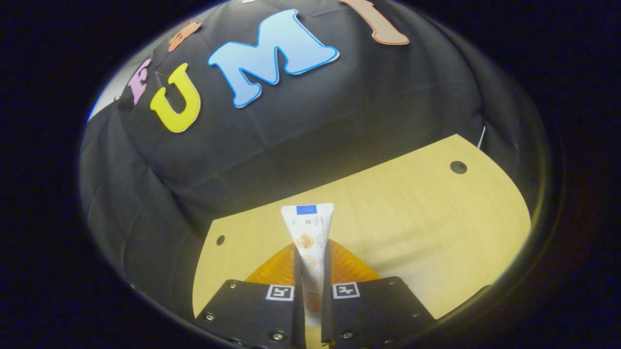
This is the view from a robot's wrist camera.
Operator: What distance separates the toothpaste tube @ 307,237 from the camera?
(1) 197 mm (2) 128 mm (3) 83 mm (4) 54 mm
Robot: 2
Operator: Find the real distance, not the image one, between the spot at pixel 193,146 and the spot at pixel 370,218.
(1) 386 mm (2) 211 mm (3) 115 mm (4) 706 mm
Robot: 4
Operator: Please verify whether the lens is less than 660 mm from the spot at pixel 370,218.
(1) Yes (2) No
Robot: 1
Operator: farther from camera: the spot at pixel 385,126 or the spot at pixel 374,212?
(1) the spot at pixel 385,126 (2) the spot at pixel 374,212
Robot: 1
